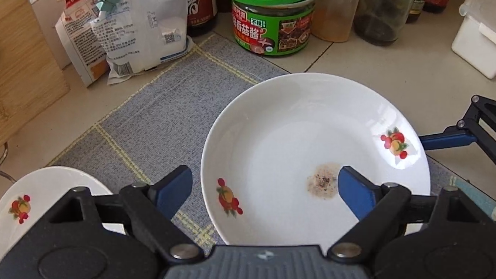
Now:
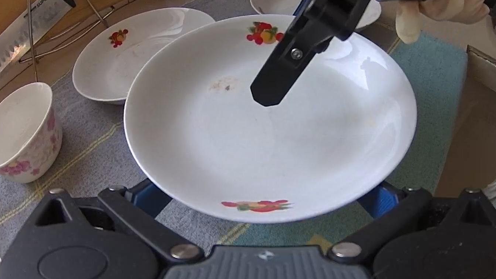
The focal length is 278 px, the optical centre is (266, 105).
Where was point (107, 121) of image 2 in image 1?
out of view
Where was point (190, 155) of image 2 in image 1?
out of view
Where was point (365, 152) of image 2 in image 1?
out of view
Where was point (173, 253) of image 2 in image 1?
on the gripper
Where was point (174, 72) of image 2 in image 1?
out of view
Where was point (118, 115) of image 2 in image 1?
out of view
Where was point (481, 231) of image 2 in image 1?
on the gripper
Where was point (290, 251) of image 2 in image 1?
on the gripper
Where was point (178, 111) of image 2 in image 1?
out of view
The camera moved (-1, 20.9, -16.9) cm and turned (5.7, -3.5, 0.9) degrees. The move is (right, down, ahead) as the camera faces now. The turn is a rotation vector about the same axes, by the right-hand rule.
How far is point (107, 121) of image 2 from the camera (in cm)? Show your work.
In image 1: out of view, so can't triangulate
Estimated depth ≈ 26.1 cm
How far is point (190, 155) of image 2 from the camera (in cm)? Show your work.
In image 1: out of view, so can't triangulate
Estimated depth ≈ 15.0 cm
